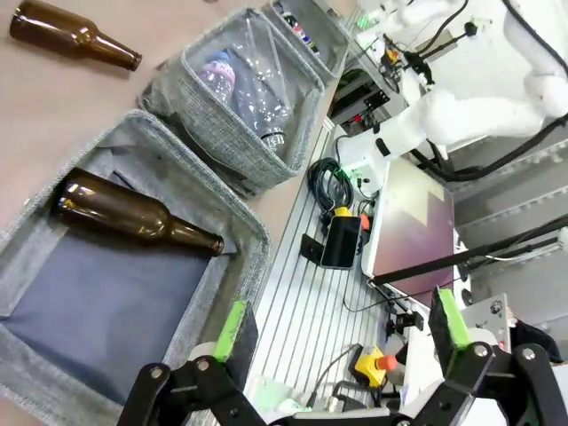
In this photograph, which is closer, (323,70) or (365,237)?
(323,70)

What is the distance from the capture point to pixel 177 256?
13.94 inches

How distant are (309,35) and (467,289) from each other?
3.912 feet

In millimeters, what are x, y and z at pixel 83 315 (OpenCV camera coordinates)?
(-192, 93, 257)

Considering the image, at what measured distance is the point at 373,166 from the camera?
0.919 m

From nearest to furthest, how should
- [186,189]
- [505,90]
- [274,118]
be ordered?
1. [186,189]
2. [274,118]
3. [505,90]

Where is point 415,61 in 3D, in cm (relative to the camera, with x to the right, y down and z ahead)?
(98.0, -116.6, 206.8)

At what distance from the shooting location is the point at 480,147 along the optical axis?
317.6 centimetres

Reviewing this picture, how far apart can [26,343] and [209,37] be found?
438mm

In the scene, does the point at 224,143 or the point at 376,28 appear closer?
the point at 224,143

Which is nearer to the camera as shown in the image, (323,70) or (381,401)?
(323,70)

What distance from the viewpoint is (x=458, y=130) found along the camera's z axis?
2.312 feet

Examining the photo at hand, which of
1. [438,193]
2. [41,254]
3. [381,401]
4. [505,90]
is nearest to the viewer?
[41,254]

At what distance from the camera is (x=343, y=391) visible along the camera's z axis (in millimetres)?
663

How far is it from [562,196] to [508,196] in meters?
0.601

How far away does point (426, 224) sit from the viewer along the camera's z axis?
1.035 m

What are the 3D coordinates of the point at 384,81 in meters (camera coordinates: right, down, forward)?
(0.589, -0.803, 1.711)

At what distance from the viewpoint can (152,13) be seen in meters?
0.432

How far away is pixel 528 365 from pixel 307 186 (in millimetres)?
767

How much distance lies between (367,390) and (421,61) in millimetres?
2260

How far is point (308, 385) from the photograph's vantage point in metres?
0.606

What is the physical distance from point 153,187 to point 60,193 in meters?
0.124

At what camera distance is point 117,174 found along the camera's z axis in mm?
323
